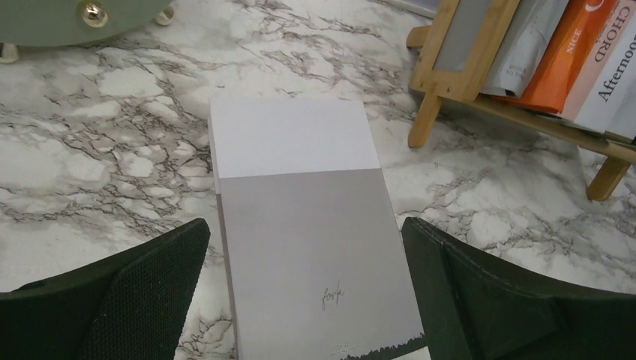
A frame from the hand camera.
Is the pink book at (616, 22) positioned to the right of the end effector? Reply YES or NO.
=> YES
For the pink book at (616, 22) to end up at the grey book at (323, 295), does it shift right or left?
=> left
